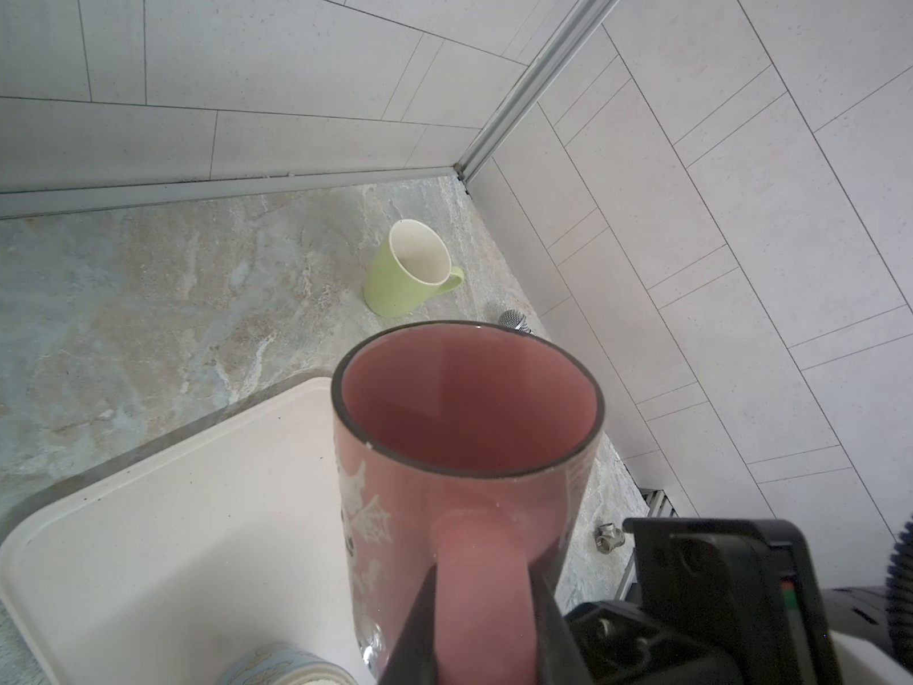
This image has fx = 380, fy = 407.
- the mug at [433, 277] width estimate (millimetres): 114
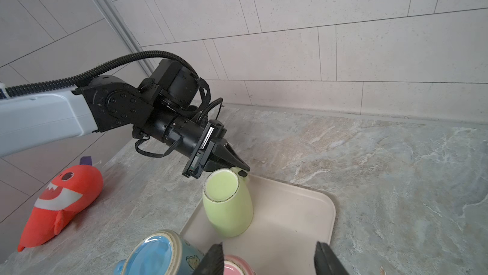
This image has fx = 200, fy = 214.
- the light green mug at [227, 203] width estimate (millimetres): 81
